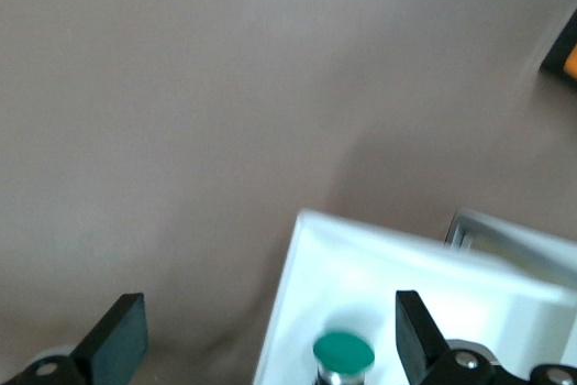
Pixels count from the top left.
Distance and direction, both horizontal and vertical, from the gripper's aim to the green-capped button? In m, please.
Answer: right by 0.037, down by 0.074
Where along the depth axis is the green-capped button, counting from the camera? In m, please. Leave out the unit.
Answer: 0.254
